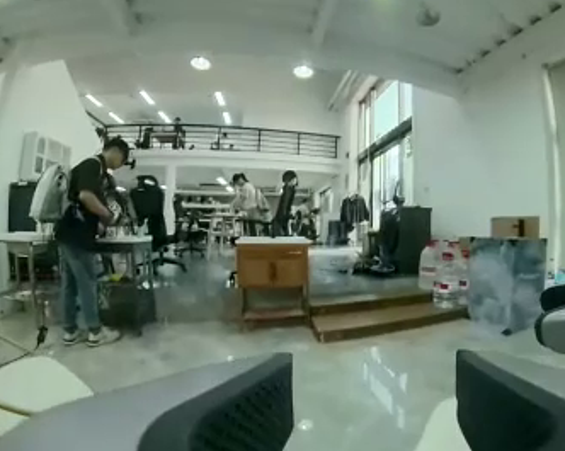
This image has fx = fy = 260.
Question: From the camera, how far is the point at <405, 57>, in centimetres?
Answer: 229.5

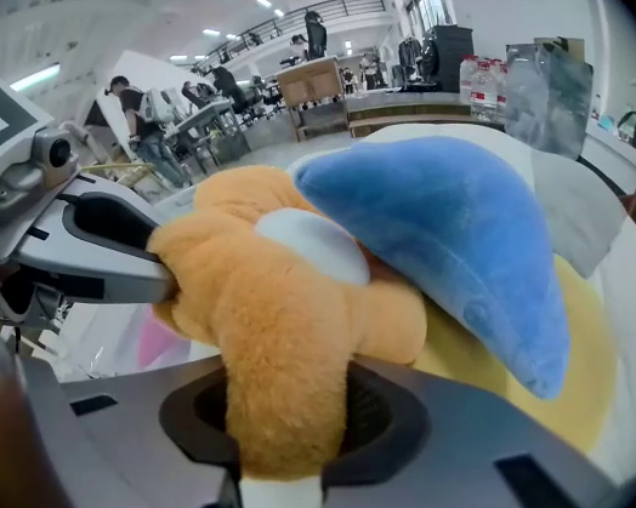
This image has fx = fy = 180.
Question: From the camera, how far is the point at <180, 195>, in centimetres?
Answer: 57.3

